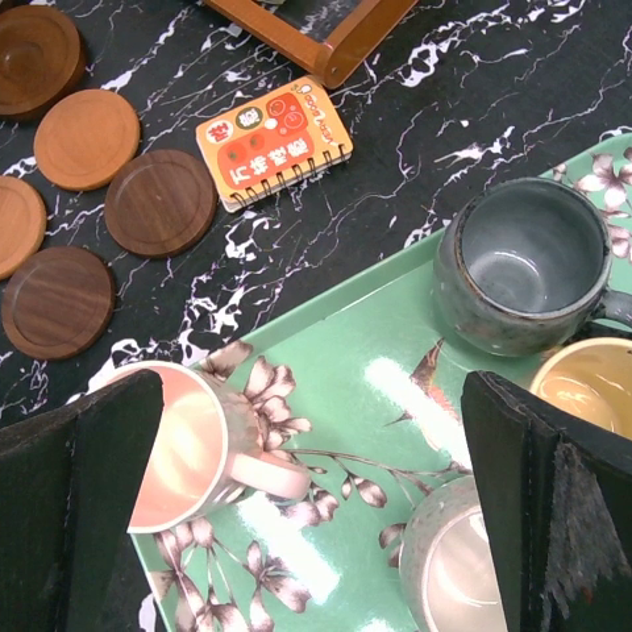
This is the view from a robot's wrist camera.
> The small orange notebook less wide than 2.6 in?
no
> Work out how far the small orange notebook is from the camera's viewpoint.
about 15.4 in
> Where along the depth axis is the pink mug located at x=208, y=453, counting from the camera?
about 13.7 in
